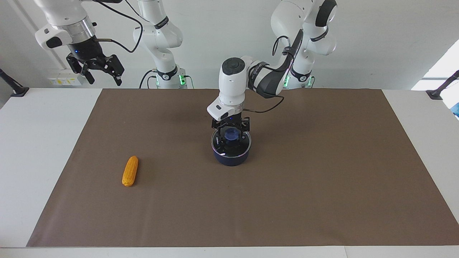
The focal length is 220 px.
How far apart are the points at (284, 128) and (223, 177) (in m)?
0.397
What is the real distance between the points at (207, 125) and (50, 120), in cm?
77.9
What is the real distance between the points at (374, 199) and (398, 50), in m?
1.517
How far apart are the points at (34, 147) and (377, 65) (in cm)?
243.3
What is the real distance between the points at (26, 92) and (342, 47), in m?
2.141
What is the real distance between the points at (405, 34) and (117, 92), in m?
2.083
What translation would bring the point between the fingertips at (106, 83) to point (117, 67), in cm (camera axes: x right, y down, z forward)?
7.2, -3.2, -7.1
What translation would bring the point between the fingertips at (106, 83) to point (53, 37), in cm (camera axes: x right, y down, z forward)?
-1.6, -6.8, -19.5
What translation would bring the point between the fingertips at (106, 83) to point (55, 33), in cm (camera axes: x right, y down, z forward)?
-1.0, -7.6, -19.6
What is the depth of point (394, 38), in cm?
169.9
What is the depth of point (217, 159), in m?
0.959
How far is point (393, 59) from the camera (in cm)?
185.4
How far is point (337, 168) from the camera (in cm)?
95.8
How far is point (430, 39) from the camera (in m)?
1.721
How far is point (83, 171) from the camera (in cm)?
94.0
